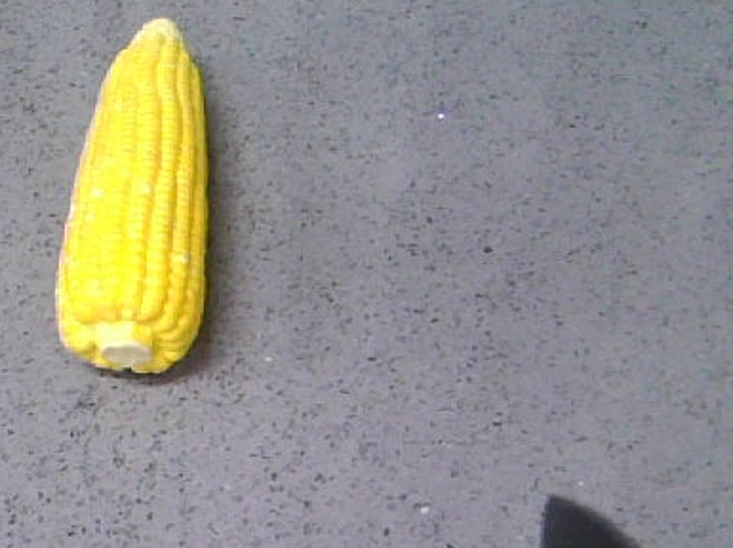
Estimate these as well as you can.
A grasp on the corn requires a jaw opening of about 5 centimeters.
